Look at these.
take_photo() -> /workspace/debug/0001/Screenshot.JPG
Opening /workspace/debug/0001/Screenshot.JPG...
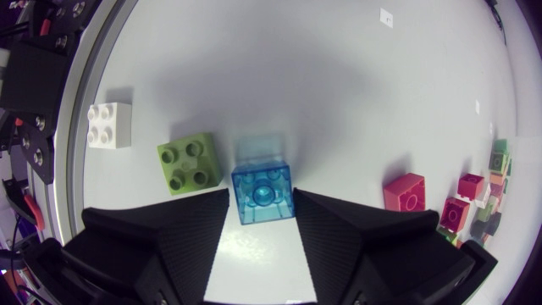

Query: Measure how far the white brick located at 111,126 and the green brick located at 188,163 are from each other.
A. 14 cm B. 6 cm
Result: B
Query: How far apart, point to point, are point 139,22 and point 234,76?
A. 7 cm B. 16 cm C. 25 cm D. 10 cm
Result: D
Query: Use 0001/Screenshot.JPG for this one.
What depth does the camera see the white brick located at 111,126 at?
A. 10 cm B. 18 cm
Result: A
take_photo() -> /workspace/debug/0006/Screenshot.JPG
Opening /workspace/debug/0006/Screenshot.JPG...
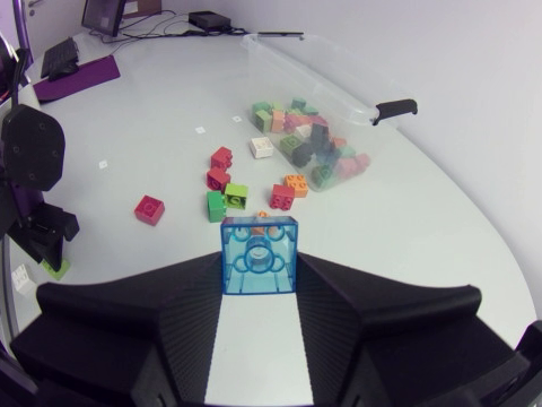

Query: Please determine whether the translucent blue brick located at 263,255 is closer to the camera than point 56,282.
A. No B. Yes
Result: B
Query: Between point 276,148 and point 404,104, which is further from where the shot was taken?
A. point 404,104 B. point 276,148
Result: B
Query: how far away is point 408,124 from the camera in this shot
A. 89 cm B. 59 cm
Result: B
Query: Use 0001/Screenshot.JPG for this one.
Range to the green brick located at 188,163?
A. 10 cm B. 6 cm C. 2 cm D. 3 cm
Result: A
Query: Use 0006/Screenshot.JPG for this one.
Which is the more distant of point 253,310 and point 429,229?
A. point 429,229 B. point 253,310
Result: A
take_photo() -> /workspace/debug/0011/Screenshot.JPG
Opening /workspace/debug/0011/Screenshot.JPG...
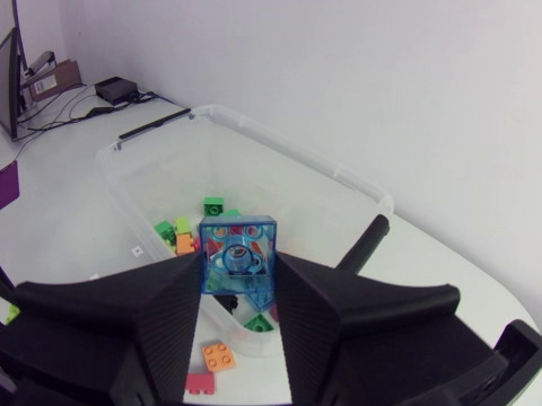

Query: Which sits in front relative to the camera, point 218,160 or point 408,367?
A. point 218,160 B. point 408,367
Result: B
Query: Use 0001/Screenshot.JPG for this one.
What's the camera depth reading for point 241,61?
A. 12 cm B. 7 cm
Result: A
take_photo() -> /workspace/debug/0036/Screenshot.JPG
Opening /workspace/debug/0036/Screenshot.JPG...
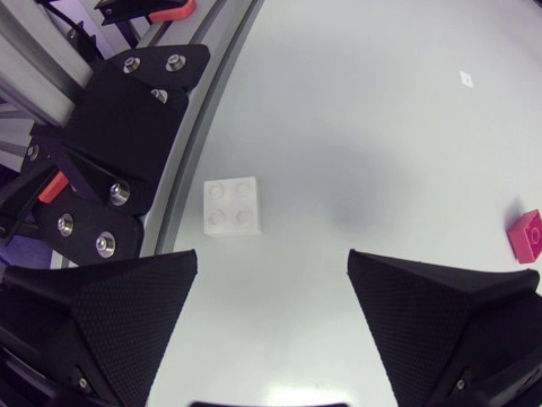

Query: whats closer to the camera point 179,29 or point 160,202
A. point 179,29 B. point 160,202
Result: B
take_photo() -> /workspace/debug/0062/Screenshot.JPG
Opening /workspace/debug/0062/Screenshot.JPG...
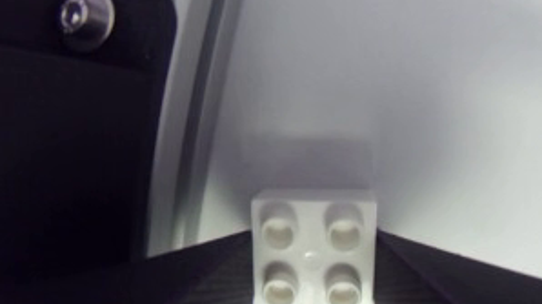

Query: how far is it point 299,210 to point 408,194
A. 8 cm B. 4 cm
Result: B
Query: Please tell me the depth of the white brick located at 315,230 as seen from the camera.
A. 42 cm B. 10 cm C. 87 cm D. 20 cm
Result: B
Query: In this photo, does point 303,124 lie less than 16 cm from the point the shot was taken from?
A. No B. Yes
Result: B
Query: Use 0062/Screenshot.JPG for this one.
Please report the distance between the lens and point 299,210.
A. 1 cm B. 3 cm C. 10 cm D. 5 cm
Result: C
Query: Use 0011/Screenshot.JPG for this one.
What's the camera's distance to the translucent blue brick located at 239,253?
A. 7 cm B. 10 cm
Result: B
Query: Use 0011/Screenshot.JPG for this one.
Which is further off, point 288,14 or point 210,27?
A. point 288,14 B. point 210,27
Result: B
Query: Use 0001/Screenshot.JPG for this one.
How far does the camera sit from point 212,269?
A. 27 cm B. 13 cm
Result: B
